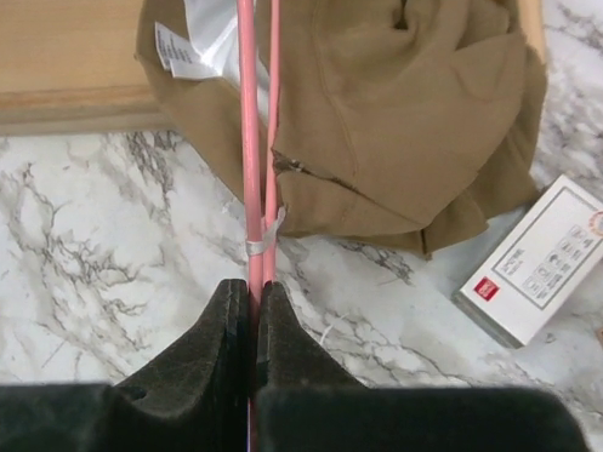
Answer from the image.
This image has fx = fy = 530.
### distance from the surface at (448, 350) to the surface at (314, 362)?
approximately 32.2cm

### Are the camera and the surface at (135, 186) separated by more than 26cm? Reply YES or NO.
YES

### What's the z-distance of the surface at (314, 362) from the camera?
approximately 8.7cm

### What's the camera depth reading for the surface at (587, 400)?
approximately 36.9cm

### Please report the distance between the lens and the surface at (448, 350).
approximately 38.5cm

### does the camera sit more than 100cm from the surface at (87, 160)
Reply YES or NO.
NO

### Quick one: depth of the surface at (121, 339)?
approximately 40.8cm

